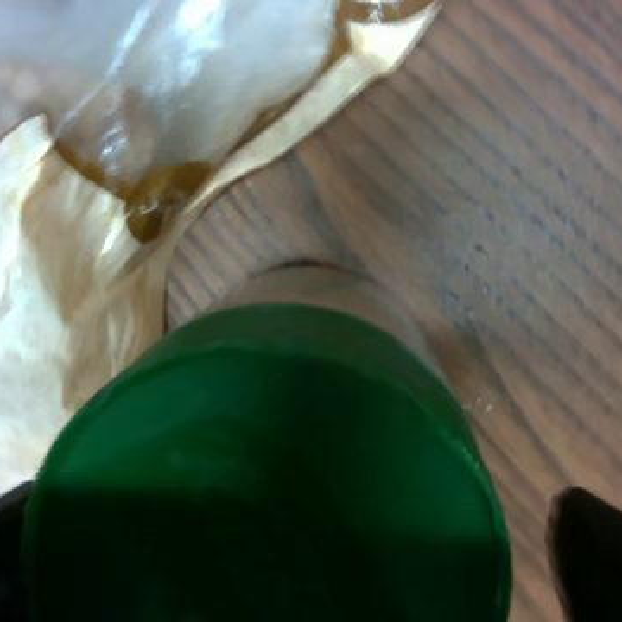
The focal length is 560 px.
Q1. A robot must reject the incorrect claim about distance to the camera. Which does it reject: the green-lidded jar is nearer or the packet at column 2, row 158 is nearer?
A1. the packet is nearer

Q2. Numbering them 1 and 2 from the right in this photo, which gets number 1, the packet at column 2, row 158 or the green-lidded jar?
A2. the green-lidded jar

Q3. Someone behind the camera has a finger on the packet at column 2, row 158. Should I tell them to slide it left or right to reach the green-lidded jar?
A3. right

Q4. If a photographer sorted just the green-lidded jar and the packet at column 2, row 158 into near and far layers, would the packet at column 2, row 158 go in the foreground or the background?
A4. the background

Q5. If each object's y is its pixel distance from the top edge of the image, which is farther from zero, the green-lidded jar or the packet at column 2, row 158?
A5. the green-lidded jar

